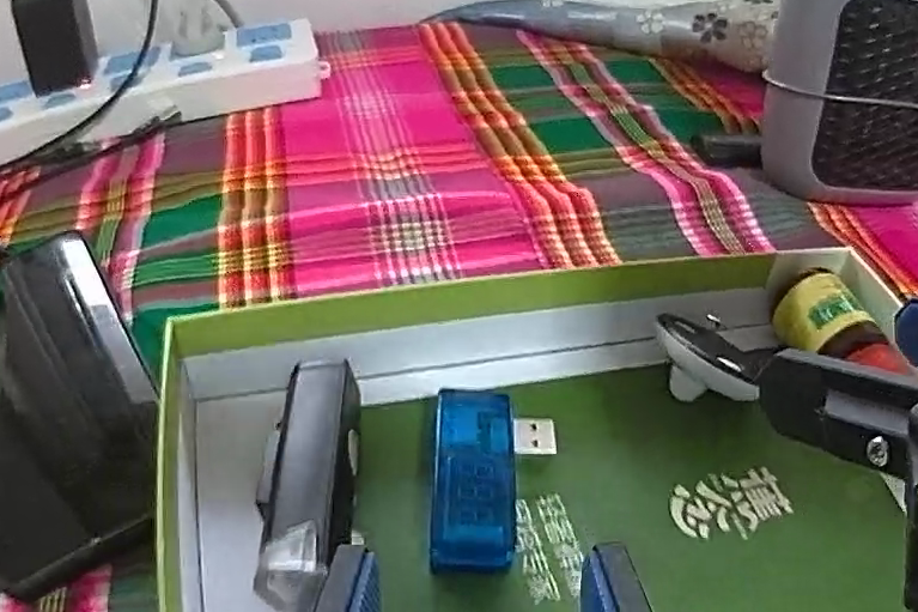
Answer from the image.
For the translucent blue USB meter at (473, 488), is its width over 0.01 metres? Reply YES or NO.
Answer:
YES
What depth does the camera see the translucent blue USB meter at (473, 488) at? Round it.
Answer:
Roughly 0.19 metres.
